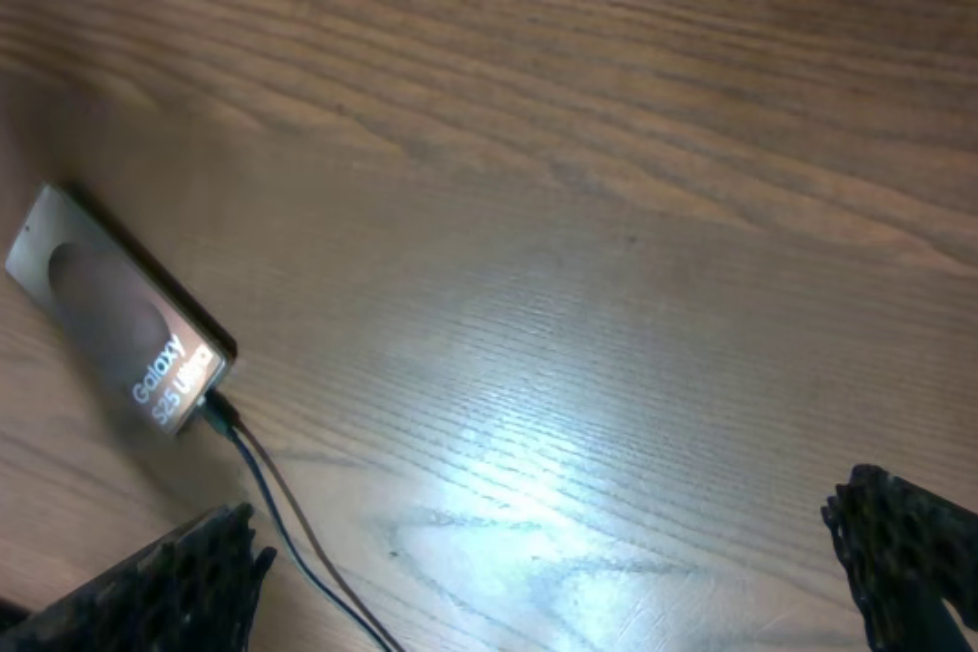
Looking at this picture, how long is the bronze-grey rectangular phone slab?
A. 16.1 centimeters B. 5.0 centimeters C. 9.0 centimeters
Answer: A. 16.1 centimeters
